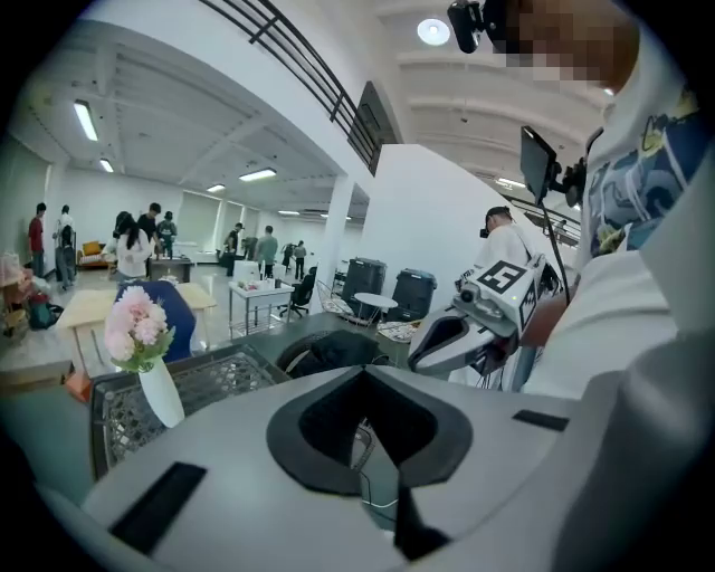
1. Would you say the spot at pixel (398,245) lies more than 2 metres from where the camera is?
yes
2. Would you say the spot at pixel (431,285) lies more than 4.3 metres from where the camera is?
no
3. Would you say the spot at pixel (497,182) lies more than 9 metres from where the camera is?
no
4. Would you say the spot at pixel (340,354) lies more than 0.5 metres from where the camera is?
yes
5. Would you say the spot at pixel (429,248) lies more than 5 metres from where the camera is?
no
